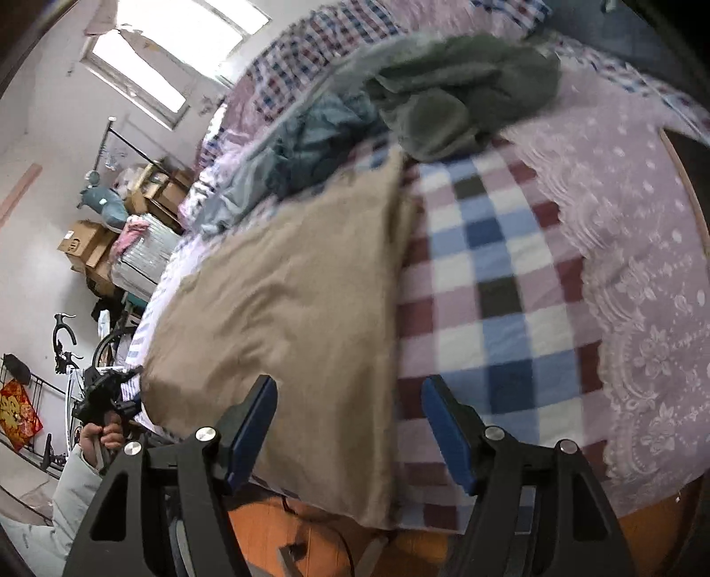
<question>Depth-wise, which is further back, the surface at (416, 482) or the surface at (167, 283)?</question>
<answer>The surface at (167, 283)</answer>
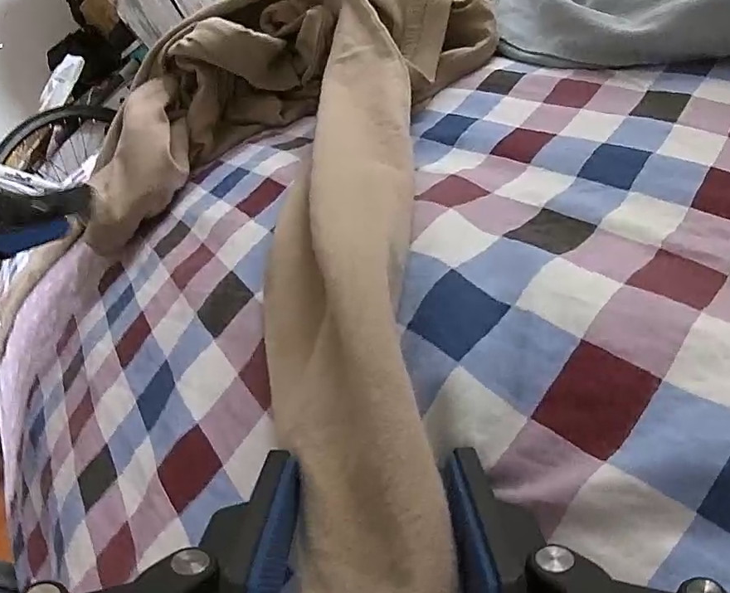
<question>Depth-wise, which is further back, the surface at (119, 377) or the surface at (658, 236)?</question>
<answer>The surface at (119, 377)</answer>
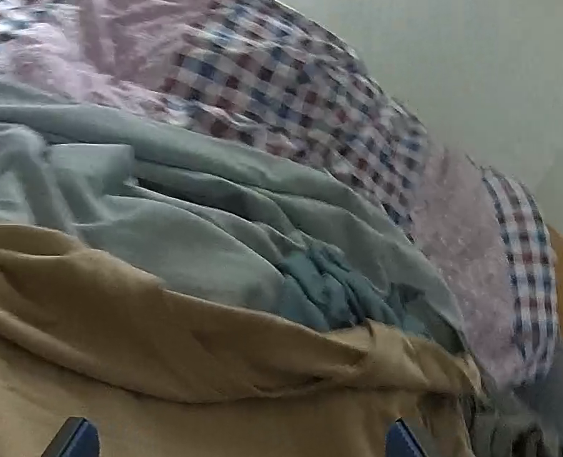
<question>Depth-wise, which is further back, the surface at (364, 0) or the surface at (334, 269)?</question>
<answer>The surface at (364, 0)</answer>
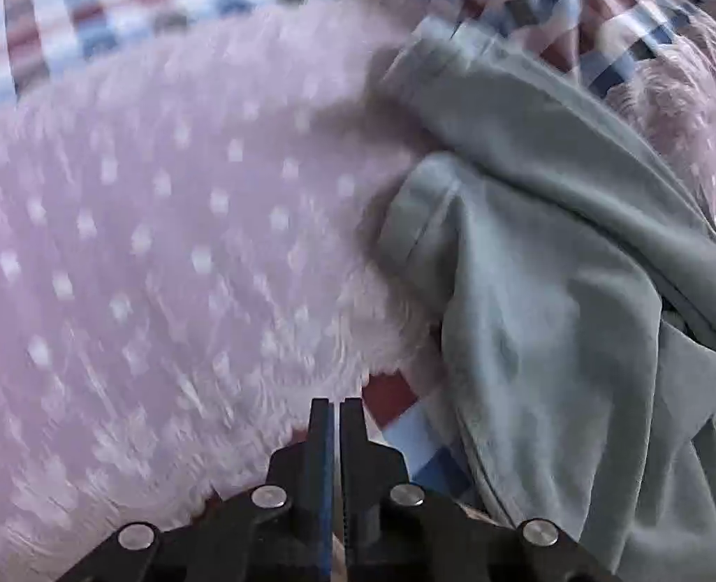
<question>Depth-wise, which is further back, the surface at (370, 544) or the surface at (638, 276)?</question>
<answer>The surface at (638, 276)</answer>
